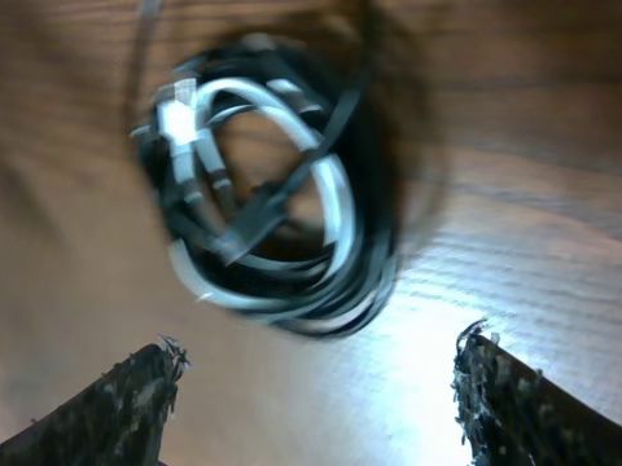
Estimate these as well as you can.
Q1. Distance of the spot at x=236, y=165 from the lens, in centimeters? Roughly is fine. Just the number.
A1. 19

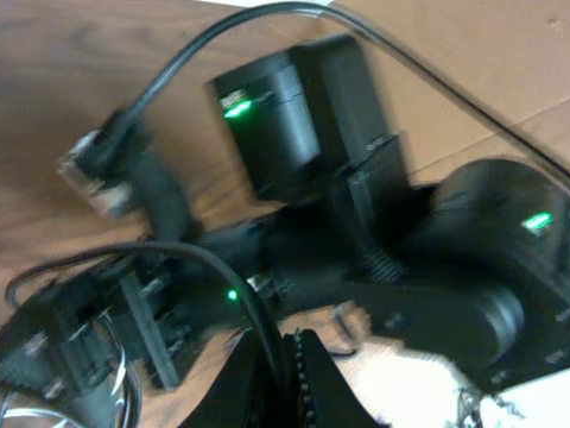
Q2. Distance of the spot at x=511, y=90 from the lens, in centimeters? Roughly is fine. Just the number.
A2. 66

